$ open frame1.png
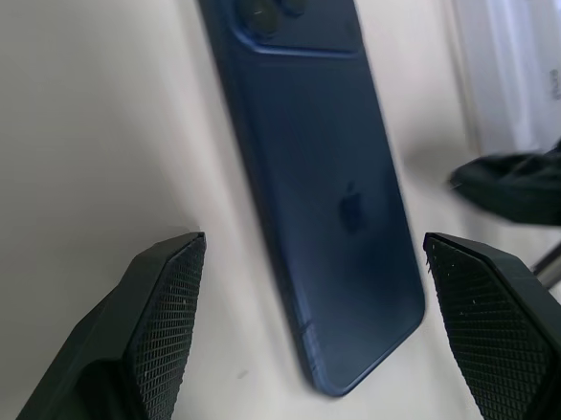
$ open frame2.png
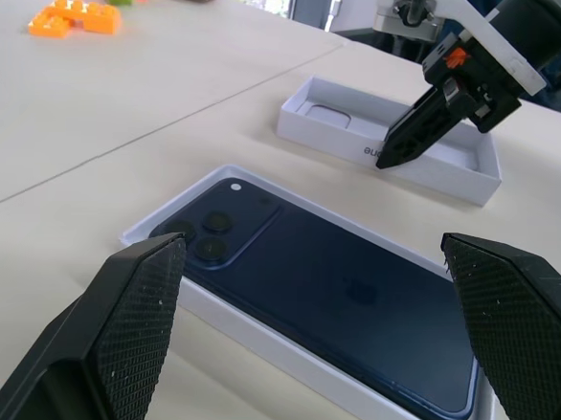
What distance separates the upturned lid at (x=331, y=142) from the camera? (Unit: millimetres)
294 mm
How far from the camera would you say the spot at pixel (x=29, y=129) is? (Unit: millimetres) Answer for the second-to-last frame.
77 mm
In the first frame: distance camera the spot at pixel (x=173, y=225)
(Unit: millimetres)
95 mm
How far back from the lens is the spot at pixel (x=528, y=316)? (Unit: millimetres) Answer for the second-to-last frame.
62 mm
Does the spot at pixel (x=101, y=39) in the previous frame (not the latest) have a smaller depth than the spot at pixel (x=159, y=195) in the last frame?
yep
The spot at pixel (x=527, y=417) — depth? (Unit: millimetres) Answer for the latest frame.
67 mm
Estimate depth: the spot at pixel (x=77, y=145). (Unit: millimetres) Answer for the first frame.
83 mm
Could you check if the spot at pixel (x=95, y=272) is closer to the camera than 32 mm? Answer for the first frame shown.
nope
